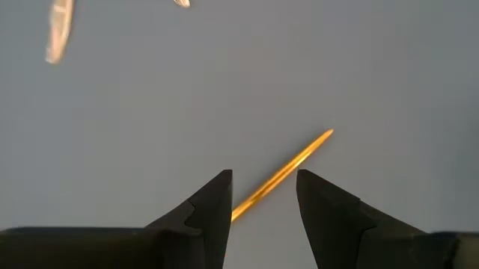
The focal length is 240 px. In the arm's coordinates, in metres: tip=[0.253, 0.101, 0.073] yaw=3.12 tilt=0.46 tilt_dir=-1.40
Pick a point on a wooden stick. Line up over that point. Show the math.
Wooden stick: at (281, 175)
Where the gripper would land: (265, 171)
Error right in the image: about 0.013 m
Error up in the image: about -0.004 m
Image right, in the arm's axes = (cos(yaw), sin(yaw)) = (cos(3.12), sin(3.12)) = (-1.000, 0.022)
Image up, in the arm's axes = (-sin(yaw), cos(yaw)) = (-0.022, -1.000)
Move = error right * image right + error up * image up = 0.013 * (-1.000, 0.022) + (-0.004) * (-0.022, -1.000) = (-0.013, 0.004) m
Goal = tip + move = (0.253, 0.101) + (-0.013, 0.004) = (0.240, 0.105) m
Distance to move = sqrt((-0.013)^2 + 0.004^2) = 0.014 m
Lined up before the move (within 0.02 m)? 0.014 < 0.02, so yes
